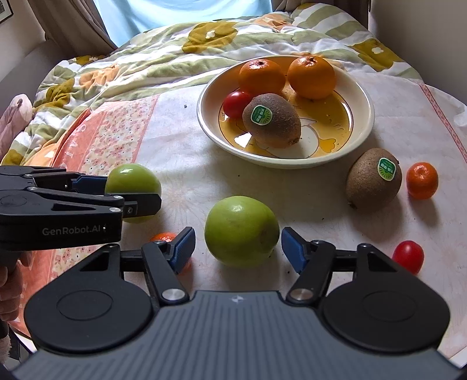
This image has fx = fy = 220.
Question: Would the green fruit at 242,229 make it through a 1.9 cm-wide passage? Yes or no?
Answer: No.

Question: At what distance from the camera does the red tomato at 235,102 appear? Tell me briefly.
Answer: Around 23.4 cm.

